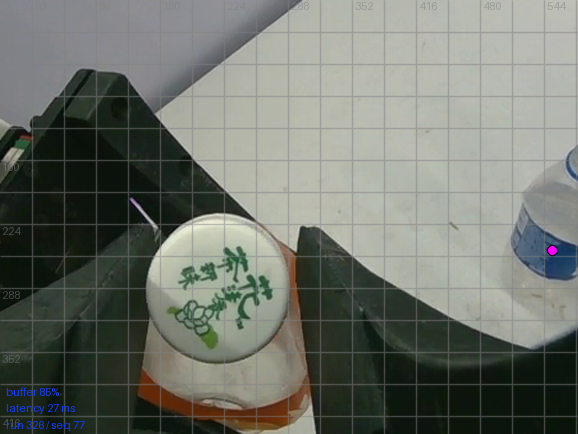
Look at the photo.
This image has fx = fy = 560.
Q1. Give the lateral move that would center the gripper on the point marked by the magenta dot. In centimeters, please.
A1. 26 cm to the right

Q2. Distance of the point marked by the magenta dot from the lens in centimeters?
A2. 45 cm

